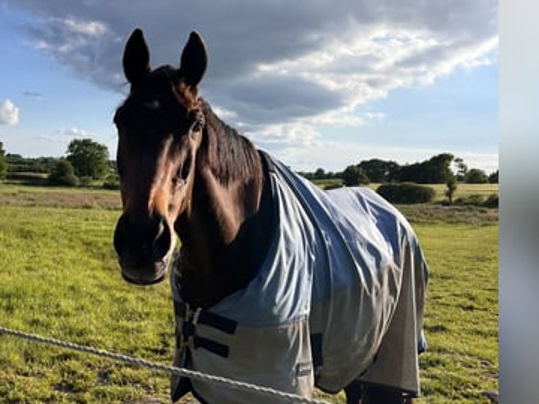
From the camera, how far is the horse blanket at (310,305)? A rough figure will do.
10 feet
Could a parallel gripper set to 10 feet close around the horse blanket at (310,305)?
yes
